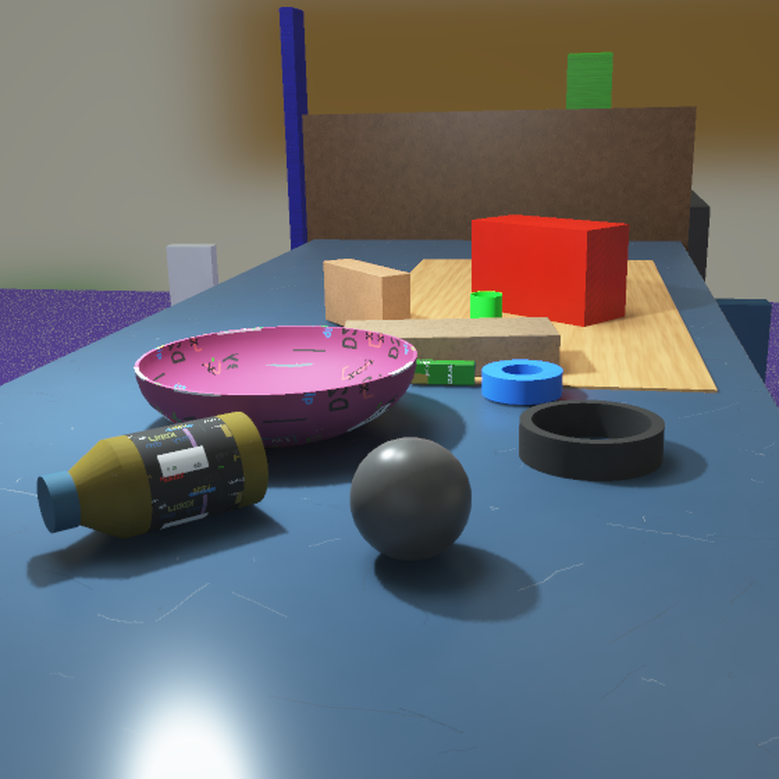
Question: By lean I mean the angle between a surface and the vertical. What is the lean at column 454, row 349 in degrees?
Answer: 0°

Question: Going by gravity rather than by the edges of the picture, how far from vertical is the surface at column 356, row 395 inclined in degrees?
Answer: 9°

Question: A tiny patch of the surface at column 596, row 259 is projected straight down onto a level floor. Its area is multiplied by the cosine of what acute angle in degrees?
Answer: 90°

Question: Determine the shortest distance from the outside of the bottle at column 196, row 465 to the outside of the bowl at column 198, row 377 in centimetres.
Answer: 2.5 cm

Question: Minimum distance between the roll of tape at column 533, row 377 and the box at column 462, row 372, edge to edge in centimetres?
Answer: 1.1 cm

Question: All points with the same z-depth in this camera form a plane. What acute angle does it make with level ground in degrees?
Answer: 74°

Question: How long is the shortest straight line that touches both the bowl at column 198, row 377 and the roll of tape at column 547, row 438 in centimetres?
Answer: 8.0 cm

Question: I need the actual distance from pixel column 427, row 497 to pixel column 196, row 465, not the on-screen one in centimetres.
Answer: 13.4 cm

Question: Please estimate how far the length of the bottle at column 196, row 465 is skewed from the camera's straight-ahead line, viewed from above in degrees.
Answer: 56°

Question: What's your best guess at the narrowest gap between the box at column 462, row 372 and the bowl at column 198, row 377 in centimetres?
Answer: 4.1 cm

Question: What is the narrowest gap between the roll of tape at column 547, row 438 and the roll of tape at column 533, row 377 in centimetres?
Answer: 6.3 cm

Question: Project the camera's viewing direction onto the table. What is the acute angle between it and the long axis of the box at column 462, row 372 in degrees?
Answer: 80°

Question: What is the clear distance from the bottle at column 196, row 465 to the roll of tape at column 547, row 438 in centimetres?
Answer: 17.0 cm

